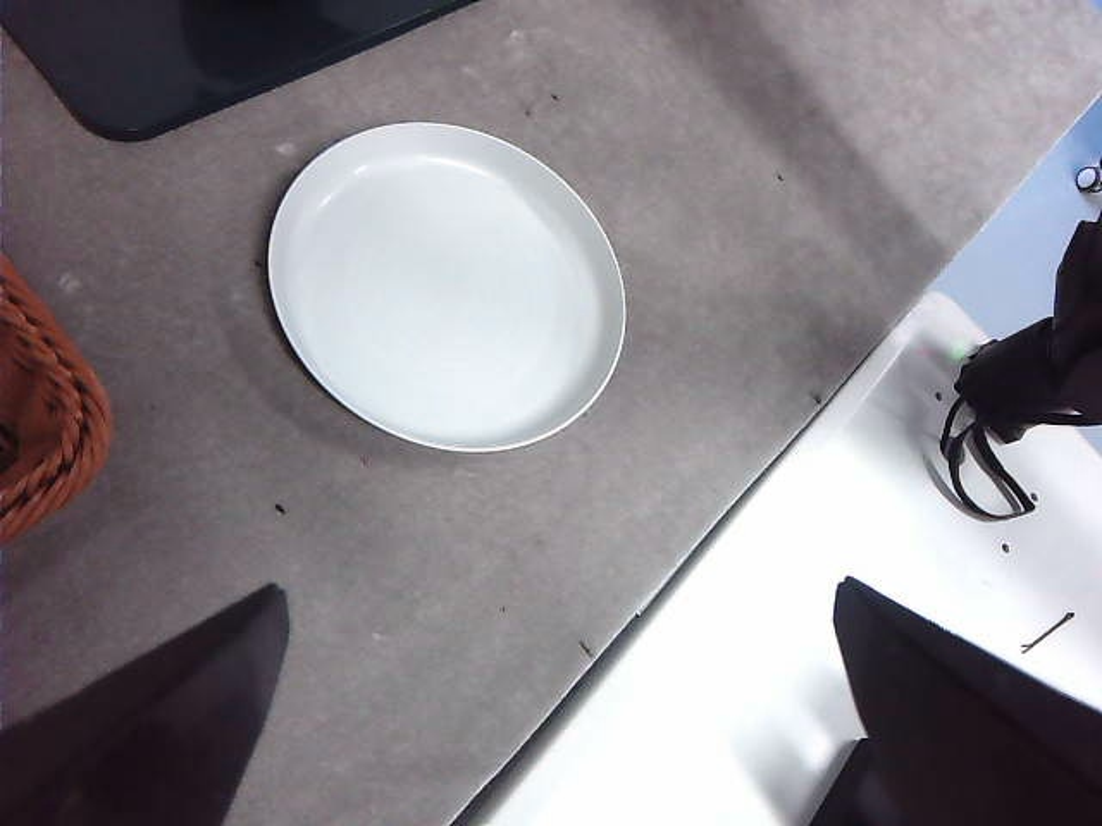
the plate measured width: 18.9 cm
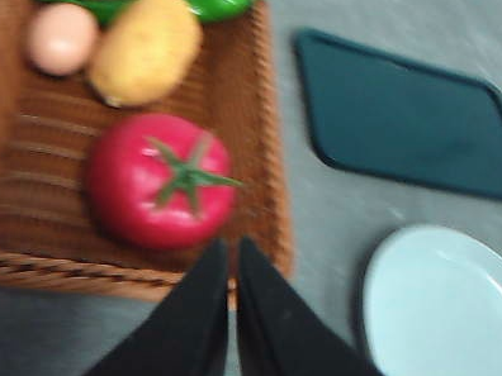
the pale pinkish fruit at pixel 62,36 measured width: 4.1 cm
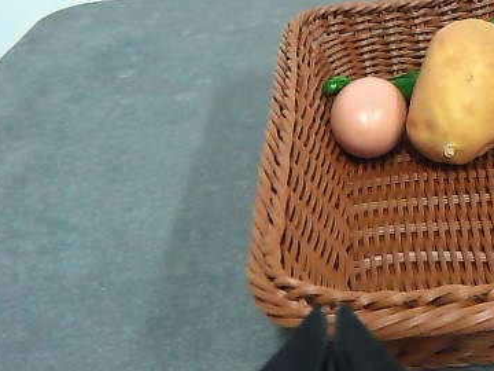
the small pinkish egg-shaped fruit measured width: 4.1 cm
